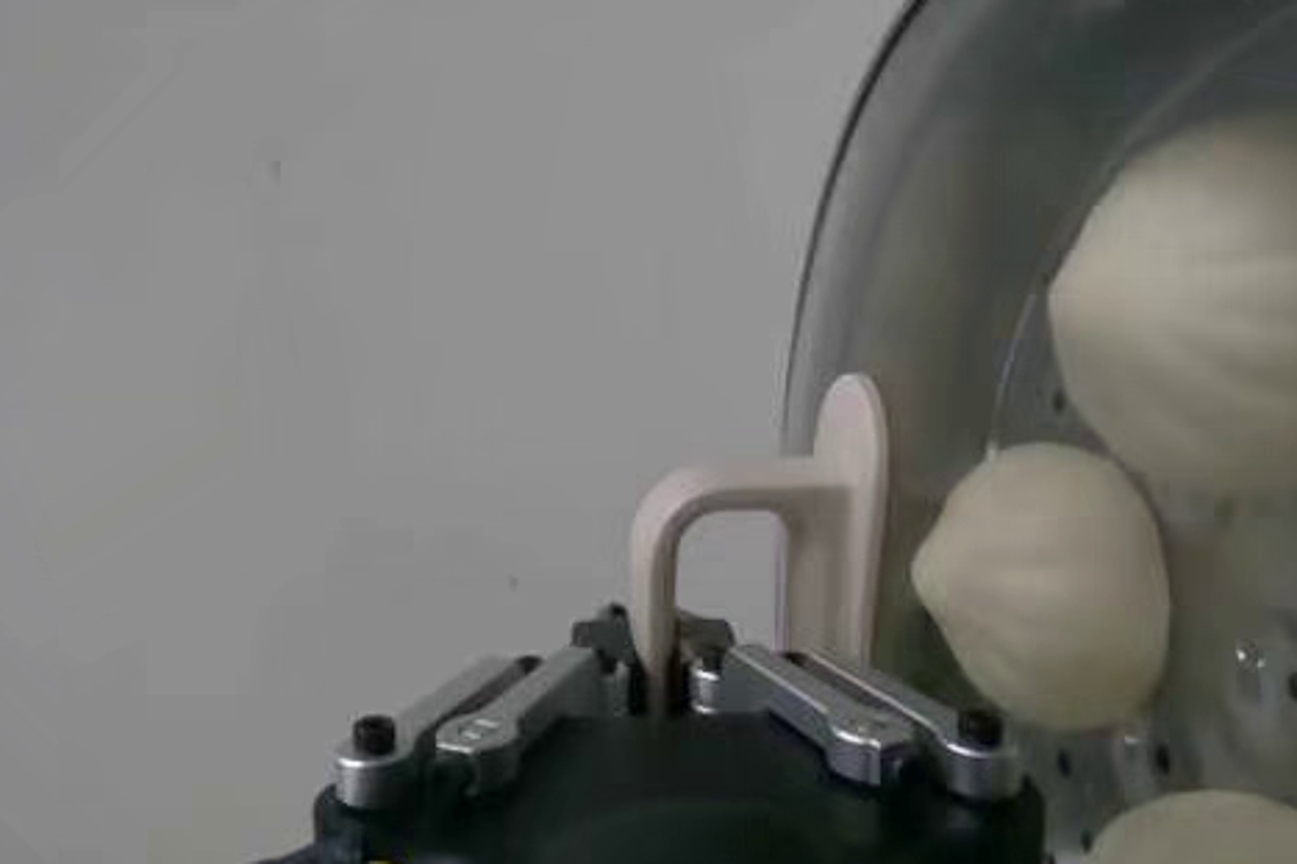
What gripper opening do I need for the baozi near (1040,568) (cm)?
Around 5.9 centimetres
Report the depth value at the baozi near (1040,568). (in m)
Around 0.229 metres
